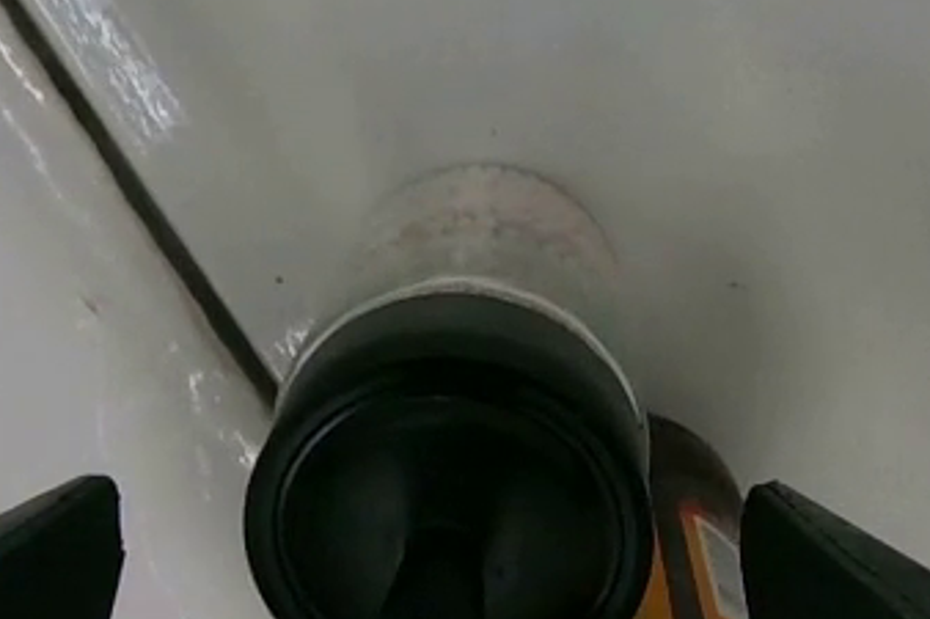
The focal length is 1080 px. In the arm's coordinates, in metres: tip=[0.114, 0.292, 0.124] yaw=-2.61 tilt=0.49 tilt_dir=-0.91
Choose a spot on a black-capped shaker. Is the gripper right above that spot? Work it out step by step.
Black-capped shaker: pixel (449, 513)
Where the gripper would land: (428, 490)
Gap right in the picture ~ 0.003 m
Gap up in the picture ~ -0.004 m
Picture right, in the arm's axes = (cos(yaw), sin(yaw)) = (cos(-2.61), sin(-2.61)) = (-0.862, -0.507)
Picture up, in the arm's axes = (-sin(yaw), cos(yaw)) = (0.507, -0.862)
Move = gap right * picture right + gap up * picture up = 0.003 * (-0.862, -0.507) + (-0.004) * (0.507, -0.862) = (-0.005, 0.002) m
Goal = tip + move = (0.114, 0.292) + (-0.005, 0.002) = (0.109, 0.294) m
Distance to move = sqrt((-0.005)**2 + 0.002**2) = 0.005 m
Lined up (within 0.02 m)? 0.005 < 0.02, so yes
